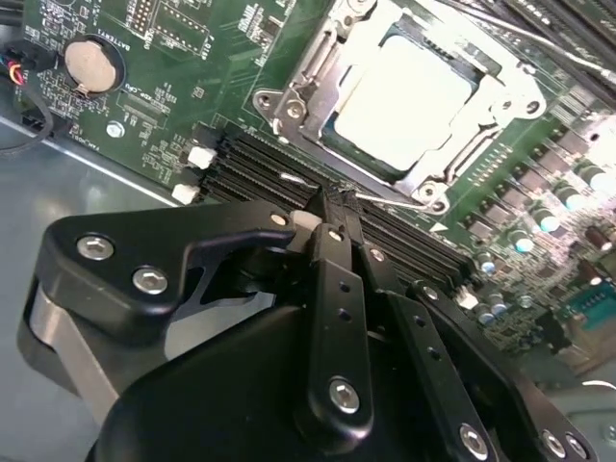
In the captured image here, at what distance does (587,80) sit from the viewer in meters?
0.143

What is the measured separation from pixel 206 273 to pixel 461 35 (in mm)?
124

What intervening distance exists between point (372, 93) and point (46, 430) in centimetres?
29.4

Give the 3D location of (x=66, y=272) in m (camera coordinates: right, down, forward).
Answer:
(-0.041, 0.007, 0.064)

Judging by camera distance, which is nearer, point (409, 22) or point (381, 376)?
point (381, 376)

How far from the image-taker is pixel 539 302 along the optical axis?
21.2 centimetres

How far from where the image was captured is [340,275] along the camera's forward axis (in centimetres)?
9.6

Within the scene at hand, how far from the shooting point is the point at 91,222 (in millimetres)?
75

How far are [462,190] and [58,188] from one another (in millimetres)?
175

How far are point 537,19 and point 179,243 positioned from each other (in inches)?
5.68

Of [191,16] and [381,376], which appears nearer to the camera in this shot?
[381,376]

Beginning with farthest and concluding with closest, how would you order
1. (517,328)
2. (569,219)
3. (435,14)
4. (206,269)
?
1. (517,328)
2. (569,219)
3. (435,14)
4. (206,269)

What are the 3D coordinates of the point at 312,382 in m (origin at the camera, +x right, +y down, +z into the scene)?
(0.001, 0.025, 0.062)

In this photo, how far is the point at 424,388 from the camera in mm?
72

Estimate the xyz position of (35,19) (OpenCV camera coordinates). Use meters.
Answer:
(-0.105, -0.082, 0.147)

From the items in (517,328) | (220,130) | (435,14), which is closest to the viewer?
(435,14)

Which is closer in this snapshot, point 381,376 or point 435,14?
point 381,376

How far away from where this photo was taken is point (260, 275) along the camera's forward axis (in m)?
0.108

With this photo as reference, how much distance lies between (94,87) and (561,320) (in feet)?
0.849

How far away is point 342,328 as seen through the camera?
3.07 inches

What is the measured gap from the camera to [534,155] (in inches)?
6.36

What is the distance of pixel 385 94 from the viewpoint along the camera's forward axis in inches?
5.77

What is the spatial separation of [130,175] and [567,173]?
0.200 metres
